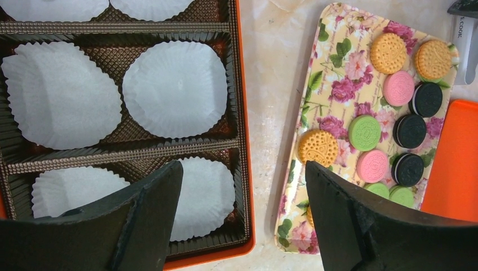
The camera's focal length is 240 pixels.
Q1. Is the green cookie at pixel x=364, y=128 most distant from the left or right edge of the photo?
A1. left

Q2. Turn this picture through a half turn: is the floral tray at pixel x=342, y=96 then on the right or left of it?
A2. left

